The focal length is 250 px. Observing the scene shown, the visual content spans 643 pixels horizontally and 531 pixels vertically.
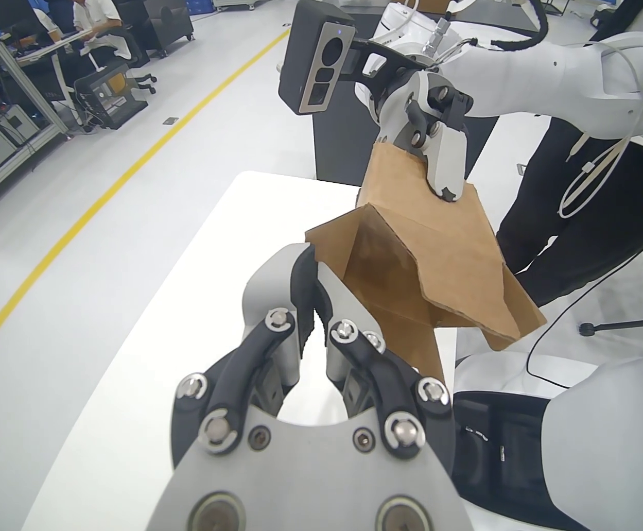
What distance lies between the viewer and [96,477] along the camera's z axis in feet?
1.12

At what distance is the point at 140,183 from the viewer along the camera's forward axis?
1.73 m

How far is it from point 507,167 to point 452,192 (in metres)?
2.07

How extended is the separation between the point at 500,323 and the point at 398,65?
233 mm

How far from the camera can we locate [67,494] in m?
0.32

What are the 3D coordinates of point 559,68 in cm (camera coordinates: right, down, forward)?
(25.7, -21.3, 24.2)

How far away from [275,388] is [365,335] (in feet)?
0.12

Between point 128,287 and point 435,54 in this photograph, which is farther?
point 128,287

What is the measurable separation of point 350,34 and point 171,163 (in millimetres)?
2156

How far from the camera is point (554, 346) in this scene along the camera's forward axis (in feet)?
3.55

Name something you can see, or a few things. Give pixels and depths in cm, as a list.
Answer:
- carton (442,249): 12.6 cm

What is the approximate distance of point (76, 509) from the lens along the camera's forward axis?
0.32 meters

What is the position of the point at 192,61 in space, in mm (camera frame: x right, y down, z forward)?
(-1680, -2676, 3008)

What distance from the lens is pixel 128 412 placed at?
1.284 ft

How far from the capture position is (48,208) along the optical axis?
164.8 centimetres

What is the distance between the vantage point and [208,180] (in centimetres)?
171.0

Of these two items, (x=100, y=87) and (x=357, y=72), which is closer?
(x=357, y=72)

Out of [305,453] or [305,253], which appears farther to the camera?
[305,253]
